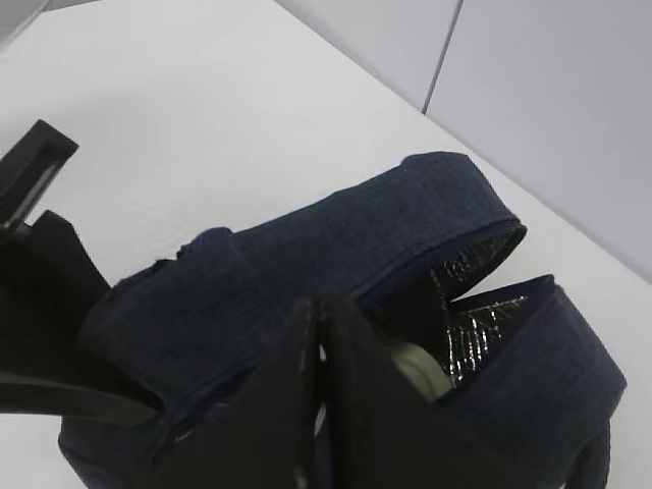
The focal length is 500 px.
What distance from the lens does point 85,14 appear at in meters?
0.651

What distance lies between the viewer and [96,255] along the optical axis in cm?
40.9

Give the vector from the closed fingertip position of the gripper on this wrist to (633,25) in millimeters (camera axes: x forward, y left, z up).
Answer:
(261, -233, 178)

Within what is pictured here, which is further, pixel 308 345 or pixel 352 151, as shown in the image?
pixel 352 151

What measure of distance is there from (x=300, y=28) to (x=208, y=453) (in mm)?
691

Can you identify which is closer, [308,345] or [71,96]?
[308,345]

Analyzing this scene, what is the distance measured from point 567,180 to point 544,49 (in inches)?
4.89

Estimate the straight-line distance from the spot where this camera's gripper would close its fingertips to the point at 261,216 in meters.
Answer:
0.342

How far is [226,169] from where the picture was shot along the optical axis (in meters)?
0.491

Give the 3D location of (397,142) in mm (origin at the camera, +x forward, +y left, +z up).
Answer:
(547, -76, 92)

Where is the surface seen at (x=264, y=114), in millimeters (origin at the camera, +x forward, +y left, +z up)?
(555, 71, 124)

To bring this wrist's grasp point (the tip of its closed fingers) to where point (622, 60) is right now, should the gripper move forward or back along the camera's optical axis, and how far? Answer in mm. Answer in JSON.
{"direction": "forward", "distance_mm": 277}

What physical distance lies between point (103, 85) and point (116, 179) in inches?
6.09

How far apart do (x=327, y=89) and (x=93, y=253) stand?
0.326 metres

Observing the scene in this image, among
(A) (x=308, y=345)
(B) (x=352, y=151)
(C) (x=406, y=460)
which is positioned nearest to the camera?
(C) (x=406, y=460)

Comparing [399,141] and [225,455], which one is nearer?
[225,455]

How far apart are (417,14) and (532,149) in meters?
0.190

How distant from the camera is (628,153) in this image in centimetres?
42.5

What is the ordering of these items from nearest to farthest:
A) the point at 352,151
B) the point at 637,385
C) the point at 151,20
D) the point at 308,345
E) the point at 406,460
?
the point at 406,460
the point at 308,345
the point at 637,385
the point at 352,151
the point at 151,20

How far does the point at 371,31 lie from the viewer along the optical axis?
603 millimetres

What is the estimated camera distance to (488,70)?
0.497m

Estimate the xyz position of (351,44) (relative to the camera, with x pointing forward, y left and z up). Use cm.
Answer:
(63.9, -3.0, 23.2)

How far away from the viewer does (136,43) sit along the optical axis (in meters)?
0.620

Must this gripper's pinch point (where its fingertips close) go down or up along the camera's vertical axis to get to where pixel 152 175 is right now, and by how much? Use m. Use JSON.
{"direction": "up", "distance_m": 0.073}

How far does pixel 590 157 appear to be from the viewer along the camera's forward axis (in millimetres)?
453

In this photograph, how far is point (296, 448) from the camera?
0.209ft

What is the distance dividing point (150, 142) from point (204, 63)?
154mm
